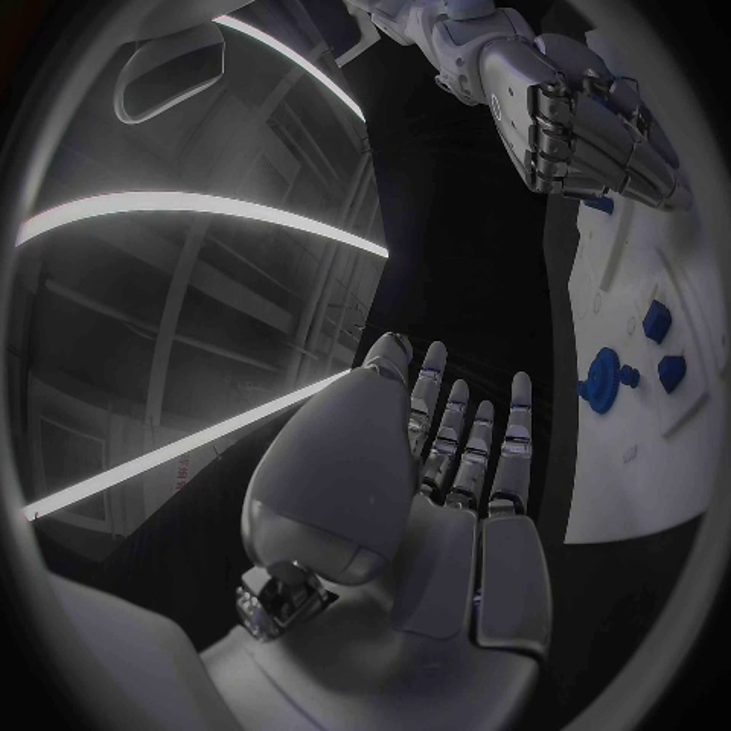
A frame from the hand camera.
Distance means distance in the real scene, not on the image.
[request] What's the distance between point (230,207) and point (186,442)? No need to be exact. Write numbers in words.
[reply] one hundred forty-four centimetres
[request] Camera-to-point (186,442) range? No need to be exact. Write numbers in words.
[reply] one hundred nineteen centimetres
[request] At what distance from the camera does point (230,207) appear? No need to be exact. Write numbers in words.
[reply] one hundred ten centimetres
